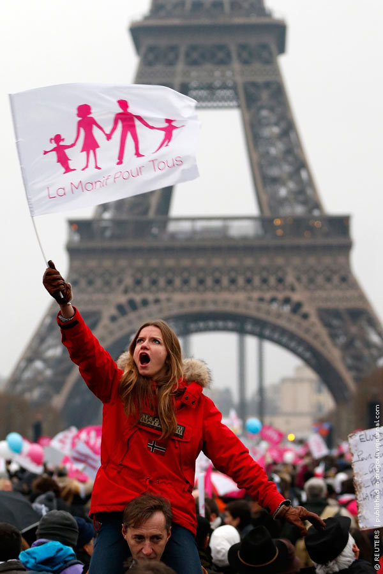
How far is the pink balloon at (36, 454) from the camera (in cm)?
1290.6
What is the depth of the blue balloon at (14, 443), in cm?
1358.6
